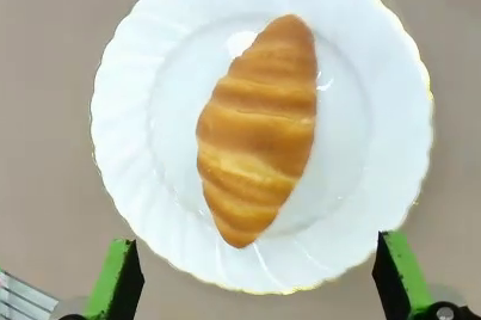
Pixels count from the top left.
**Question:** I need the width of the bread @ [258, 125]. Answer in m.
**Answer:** 0.067

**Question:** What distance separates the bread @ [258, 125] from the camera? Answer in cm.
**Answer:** 23.6

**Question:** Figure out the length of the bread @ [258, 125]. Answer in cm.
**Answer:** 12.4

